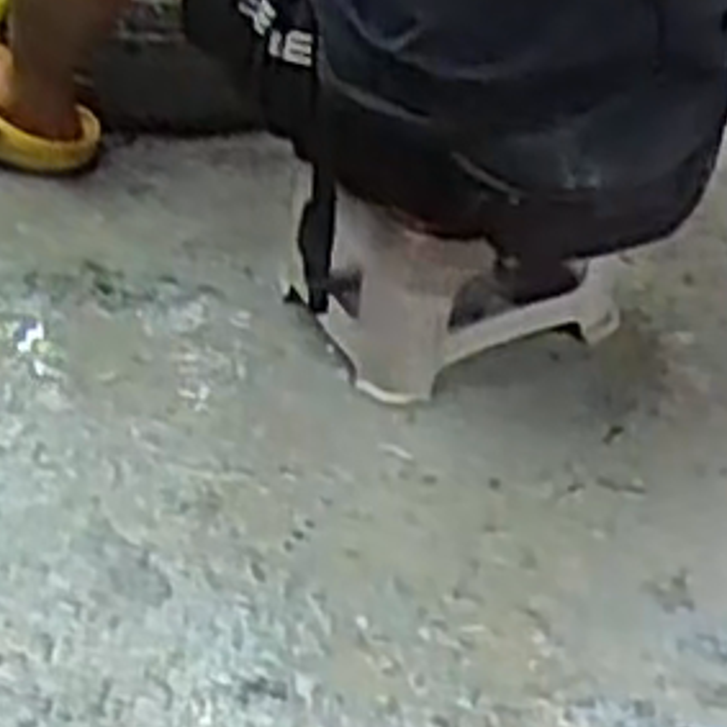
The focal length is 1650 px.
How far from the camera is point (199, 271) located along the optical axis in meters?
1.644

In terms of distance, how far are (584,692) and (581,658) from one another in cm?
3.5

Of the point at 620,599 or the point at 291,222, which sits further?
the point at 291,222

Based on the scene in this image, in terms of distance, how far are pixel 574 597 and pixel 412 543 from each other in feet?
0.465

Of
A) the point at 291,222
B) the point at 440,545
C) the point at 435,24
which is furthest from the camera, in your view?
the point at 291,222

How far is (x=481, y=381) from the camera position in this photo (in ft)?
5.018

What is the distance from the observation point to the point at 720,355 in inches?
62.58

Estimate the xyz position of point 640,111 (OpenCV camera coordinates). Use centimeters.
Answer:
(21.3, -19.3, 127.9)

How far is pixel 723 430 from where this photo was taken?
148.6 cm

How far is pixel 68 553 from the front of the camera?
134.2 centimetres

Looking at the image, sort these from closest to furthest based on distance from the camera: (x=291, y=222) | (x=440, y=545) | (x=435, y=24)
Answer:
(x=435, y=24) → (x=440, y=545) → (x=291, y=222)

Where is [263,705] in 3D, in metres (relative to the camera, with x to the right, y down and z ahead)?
(-0.076, 0.260, 1.246)

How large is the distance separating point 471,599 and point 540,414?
0.230 metres

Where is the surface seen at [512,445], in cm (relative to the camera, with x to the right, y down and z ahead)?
(13.2, 7.3, 146.7)

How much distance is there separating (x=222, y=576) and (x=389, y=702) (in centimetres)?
18.6

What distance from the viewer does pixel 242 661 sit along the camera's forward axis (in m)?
1.278

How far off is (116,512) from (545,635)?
0.374m

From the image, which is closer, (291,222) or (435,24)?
(435,24)

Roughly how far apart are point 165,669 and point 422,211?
0.422 m

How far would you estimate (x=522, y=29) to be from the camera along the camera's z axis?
3.988ft

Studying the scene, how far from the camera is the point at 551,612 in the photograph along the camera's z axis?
4.357ft

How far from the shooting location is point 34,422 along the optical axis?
1459mm

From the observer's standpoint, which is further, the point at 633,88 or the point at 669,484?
the point at 669,484
